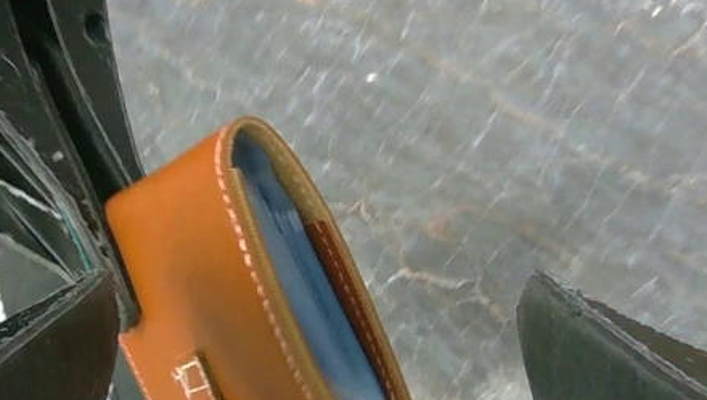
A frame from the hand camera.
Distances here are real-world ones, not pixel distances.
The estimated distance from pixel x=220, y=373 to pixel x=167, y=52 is 377 millimeters.
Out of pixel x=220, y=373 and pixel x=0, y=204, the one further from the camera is pixel x=0, y=204.
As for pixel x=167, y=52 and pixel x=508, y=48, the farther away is pixel x=167, y=52.
